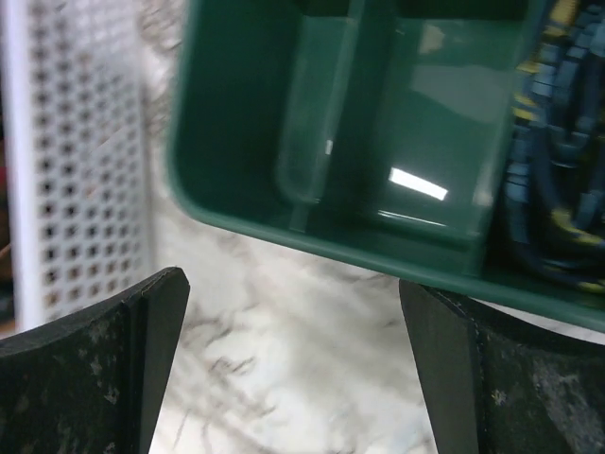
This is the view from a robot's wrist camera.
What advance is still needed to bring the fingertips level with the green divided tray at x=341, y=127?
Answer: 6.8 cm
Check whether the white basket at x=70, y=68 lies right of the TCP.
Answer: no
Left or right of the gripper: the green divided tray?
Answer: right
